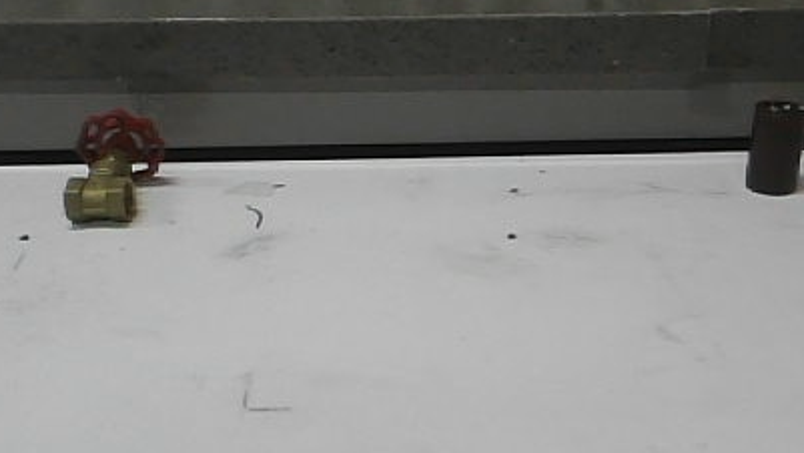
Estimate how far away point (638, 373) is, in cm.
42.3
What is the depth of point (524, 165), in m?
0.648
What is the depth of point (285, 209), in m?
0.590
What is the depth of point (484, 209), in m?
0.588
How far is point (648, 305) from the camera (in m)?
0.476
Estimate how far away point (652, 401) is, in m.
0.405
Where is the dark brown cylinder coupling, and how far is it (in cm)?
(774, 151), 57.8 cm
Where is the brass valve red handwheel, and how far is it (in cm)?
(123, 151), 60.2 cm
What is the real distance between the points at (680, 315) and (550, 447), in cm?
12.0
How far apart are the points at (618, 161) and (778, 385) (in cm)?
25.8
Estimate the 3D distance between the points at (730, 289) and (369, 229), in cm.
20.1
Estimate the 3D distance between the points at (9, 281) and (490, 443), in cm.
28.2
